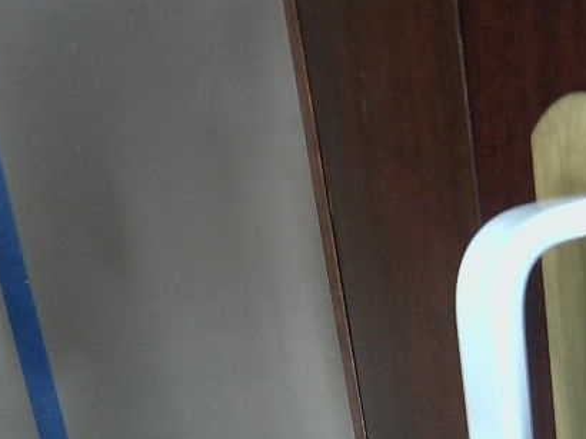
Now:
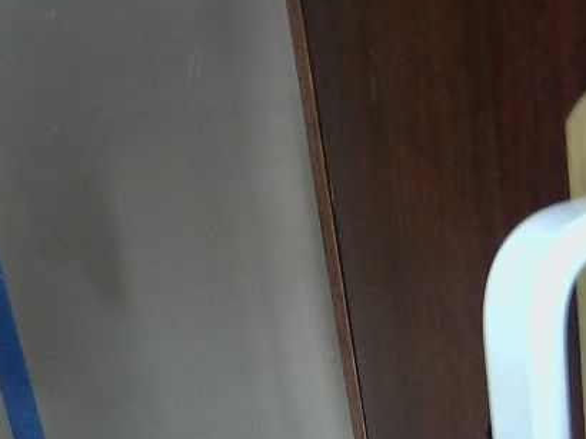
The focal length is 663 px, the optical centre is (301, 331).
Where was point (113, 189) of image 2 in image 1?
[129, 201]
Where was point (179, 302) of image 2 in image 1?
[189, 305]
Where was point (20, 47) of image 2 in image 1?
[46, 74]
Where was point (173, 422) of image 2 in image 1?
[184, 417]
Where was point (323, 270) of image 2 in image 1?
[324, 276]
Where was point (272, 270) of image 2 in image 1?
[276, 276]
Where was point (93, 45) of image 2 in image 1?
[111, 70]
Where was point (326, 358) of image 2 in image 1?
[327, 357]
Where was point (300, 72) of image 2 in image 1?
[301, 92]
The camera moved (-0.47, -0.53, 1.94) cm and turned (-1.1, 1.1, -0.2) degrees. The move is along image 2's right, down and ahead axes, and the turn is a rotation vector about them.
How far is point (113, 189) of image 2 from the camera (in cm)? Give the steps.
In image 1: (129, 201)
Lens distortion: small
Without the rotation = (129, 201) rotated by (1.1, -1.1, 0.2) degrees = (115, 186)
Disparity in y = 186 - 189 = -3 px, too small to triangulate
Estimated depth ≈ 23.6 cm
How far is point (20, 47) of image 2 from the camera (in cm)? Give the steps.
In image 1: (46, 74)
Lens distortion: small
Without the rotation = (46, 74) rotated by (1.1, -1.1, 0.2) degrees = (30, 56)
Disparity in x = 30 - 20 = 10 px
Pixels from centre = 30 - 301 = -271 px
Depth = (focal length × move right - pixels from centre × move ahead) / disparity = (663 × (-0.47) - (-271) × 1.94) / 10 = (-311.61 - (-525.74)) / 10 = 214.13 / 10 = 21.4 cm
